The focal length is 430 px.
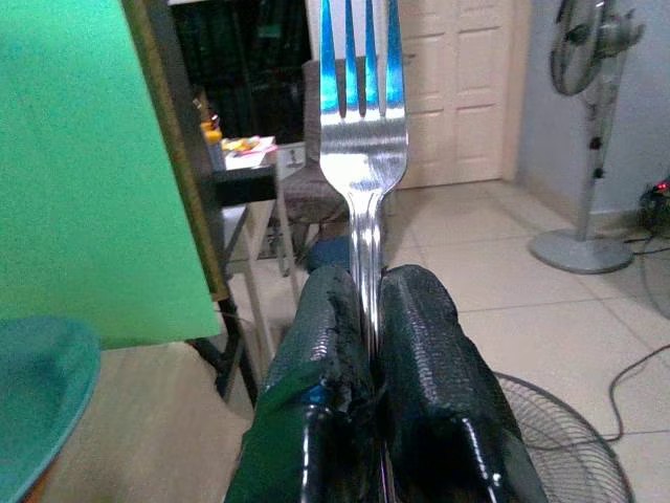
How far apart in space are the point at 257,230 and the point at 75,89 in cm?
62.8

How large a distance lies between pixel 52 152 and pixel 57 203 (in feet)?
0.138

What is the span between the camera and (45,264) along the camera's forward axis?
0.368 meters

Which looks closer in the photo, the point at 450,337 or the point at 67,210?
the point at 450,337

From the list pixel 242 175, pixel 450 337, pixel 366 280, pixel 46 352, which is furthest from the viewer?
pixel 242 175

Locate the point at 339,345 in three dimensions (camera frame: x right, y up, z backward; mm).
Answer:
(1, -15, -67)

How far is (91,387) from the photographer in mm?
232

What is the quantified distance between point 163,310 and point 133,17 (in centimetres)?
23.8

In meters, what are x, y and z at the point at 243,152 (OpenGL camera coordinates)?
(-0.228, 0.244, -1.086)

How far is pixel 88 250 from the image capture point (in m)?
0.363

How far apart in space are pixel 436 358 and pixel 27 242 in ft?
1.320

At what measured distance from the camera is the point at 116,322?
39.4 cm

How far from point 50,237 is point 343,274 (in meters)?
0.357

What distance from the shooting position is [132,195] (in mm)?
341

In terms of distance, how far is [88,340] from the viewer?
281 millimetres

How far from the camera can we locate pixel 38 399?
0.887 ft

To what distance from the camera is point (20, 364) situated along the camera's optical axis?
293mm

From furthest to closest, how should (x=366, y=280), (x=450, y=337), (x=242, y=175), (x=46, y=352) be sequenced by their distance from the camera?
(x=242, y=175)
(x=46, y=352)
(x=366, y=280)
(x=450, y=337)

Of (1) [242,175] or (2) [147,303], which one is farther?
(1) [242,175]

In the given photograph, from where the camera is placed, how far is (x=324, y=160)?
4.72 inches

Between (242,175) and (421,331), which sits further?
(242,175)

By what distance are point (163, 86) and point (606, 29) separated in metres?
1.394

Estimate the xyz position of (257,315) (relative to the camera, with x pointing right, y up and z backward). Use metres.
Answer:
(-0.163, -0.145, -0.919)
